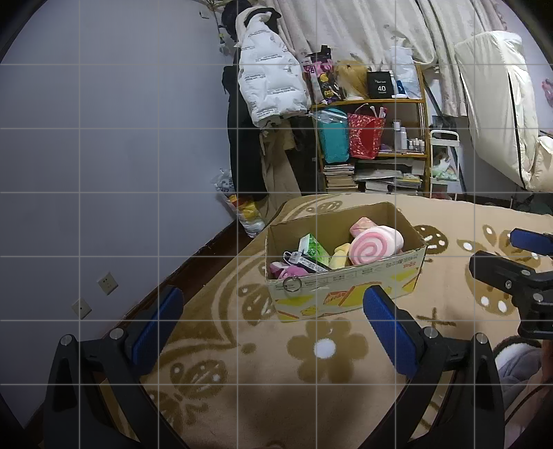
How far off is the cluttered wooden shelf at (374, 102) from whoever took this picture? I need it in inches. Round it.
37 inches
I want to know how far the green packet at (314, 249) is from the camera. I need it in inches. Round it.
15 inches
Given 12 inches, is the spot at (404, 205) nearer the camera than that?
no
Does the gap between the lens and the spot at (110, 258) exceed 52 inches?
no
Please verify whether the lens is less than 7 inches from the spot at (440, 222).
no
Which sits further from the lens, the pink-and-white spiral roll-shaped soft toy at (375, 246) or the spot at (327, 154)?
the spot at (327, 154)
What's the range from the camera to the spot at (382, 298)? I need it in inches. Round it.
4 inches
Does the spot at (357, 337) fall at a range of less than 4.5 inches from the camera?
no
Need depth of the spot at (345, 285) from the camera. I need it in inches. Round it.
11 inches
